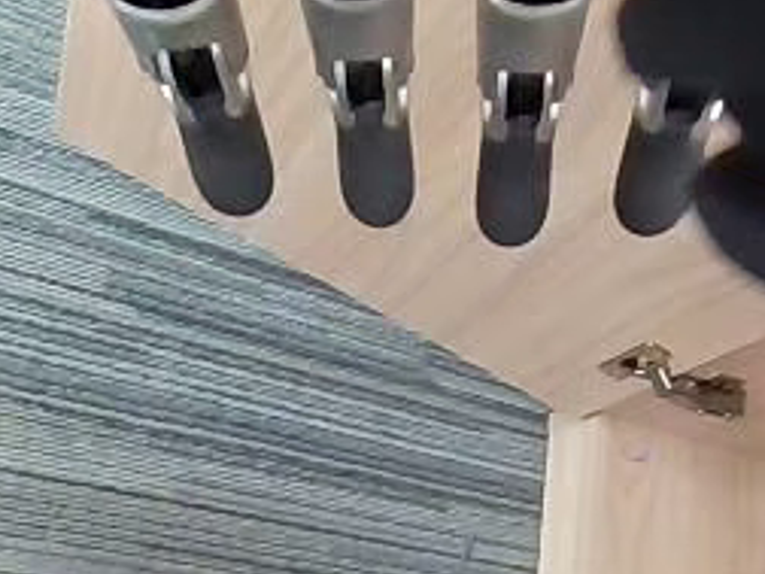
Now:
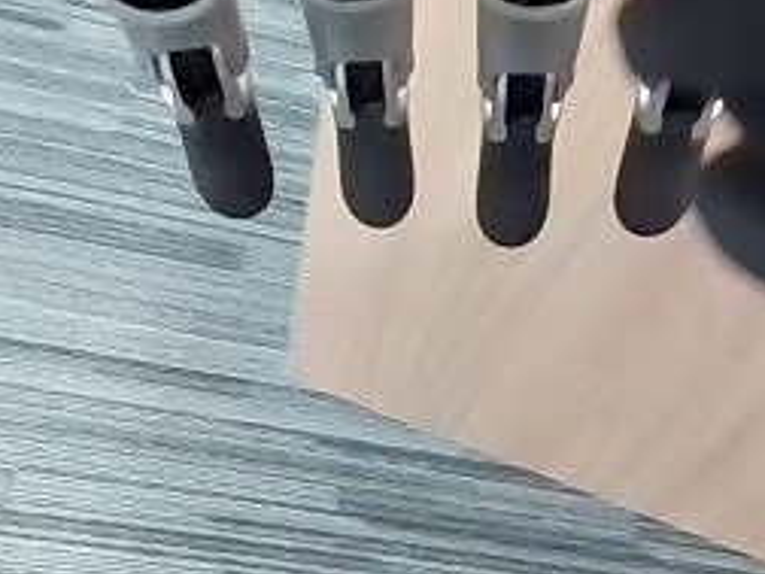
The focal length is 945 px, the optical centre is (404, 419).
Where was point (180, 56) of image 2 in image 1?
on the gripper
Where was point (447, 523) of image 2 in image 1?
[225, 320]
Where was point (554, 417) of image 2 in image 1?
[346, 220]
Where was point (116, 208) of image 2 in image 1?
out of view
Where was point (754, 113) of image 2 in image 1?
on the gripper
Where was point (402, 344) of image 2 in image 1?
hidden
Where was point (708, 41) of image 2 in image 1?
on the gripper
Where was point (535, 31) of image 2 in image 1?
on the gripper
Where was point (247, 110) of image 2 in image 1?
on the gripper
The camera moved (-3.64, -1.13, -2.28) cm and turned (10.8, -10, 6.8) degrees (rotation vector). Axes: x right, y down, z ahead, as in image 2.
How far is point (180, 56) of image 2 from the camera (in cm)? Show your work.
Match in image 1: it moves with the camera, so can't triangulate
Depth ≈ 13.6 cm
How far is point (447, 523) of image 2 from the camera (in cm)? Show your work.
Match in image 1: (225, 320)
Lens distortion: small
Without the rotation = (225, 320) rotated by (-10.8, 10, -6.8) degrees = (392, 511)
Disparity in x = 392 − 447 = -55 px
Pixels from centre = 392 − 404 = -12 px
Depth = (focal length × move right − pixels from centre × move ahead) / disparity = (945 × (-3.64) − (-12) × (-2.28)) / (-55) = (-3439.8 − 27.36) / (-55) = -3467.16 / (-55) = 63.0 cm
